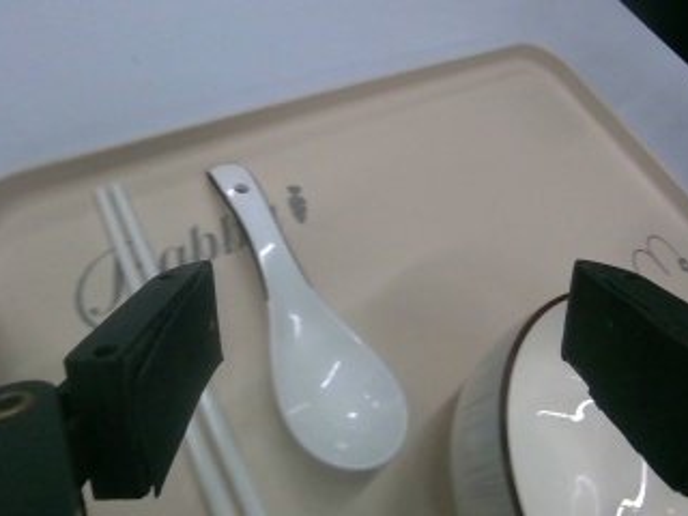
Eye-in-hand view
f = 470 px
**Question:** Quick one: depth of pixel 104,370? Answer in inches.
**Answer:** 2.4

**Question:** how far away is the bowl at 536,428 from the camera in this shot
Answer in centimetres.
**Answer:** 19.6

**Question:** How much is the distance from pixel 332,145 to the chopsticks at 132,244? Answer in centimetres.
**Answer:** 10.7

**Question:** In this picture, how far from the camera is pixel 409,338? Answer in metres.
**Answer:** 0.196

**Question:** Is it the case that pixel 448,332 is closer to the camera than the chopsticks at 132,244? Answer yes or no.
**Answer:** No

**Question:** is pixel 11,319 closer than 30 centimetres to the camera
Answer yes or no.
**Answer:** Yes

